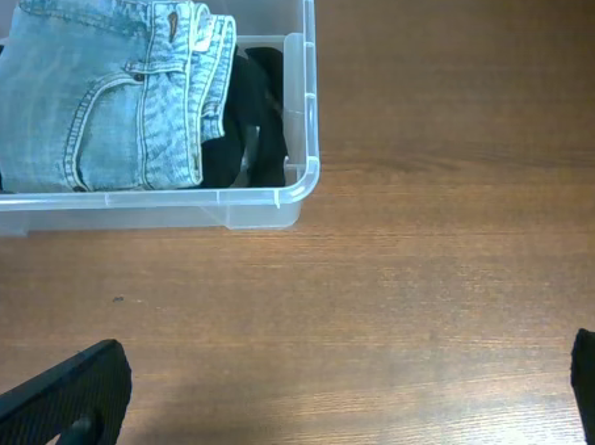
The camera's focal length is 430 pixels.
In this image, is the light blue jeans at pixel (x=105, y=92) less than 60 centimeters from the tips of the fingers?
yes
